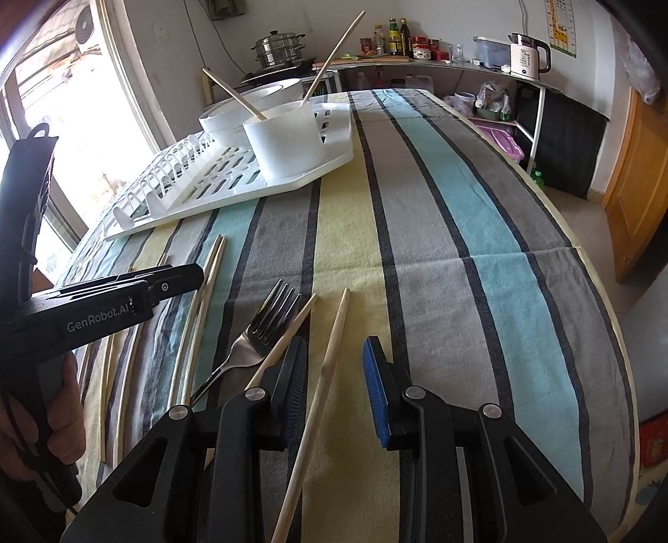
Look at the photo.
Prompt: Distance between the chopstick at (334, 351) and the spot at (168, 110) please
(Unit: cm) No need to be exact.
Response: 138 centimeters

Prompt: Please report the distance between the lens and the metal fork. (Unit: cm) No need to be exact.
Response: 14 centimeters

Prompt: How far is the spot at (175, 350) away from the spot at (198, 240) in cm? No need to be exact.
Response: 11 centimeters

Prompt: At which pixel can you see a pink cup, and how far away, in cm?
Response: The camera can't see the pink cup from here.

